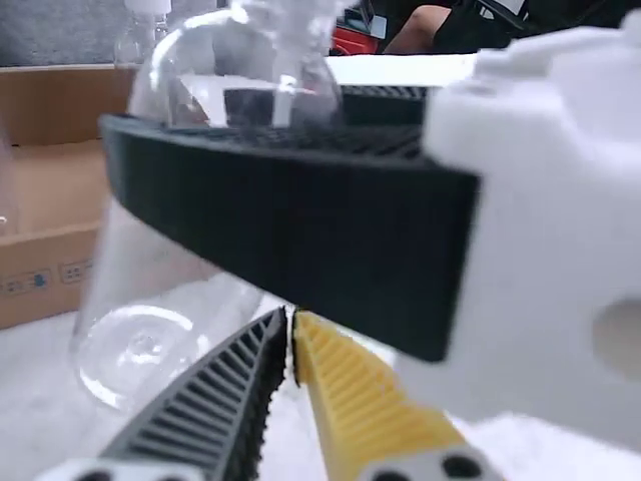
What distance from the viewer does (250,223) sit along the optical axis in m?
0.069

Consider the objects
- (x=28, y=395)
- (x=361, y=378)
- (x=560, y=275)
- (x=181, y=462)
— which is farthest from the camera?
(x=28, y=395)

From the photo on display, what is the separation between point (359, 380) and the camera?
0.332 ft

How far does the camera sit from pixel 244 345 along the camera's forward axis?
110mm

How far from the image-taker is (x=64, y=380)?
20.5 cm

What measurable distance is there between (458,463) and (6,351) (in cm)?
21.4

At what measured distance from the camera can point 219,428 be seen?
85 millimetres

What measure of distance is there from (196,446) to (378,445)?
0.033 meters

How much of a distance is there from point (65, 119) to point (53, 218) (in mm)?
70

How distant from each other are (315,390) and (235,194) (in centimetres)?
5.5

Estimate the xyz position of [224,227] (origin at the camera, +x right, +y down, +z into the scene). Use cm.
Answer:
(-1.5, -0.2, 7.2)

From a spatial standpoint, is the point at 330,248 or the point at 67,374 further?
the point at 67,374

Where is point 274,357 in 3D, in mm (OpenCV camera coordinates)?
(-12, 29, 115)

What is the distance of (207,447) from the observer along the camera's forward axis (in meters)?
0.080

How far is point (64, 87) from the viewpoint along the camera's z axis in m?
0.286

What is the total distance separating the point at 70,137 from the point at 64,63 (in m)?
0.124

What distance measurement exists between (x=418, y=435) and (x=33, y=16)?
42.5 centimetres

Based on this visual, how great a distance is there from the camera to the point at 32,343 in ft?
0.697

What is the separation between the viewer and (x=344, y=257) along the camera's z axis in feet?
0.208

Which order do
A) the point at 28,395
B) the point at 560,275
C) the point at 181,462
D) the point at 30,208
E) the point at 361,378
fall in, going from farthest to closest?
the point at 30,208
the point at 28,395
the point at 361,378
the point at 181,462
the point at 560,275

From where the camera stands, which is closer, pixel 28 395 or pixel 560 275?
pixel 560 275

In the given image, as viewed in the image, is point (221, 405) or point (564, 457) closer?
point (221, 405)

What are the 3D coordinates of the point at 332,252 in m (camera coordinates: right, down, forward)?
(0.002, 0.001, 0.064)
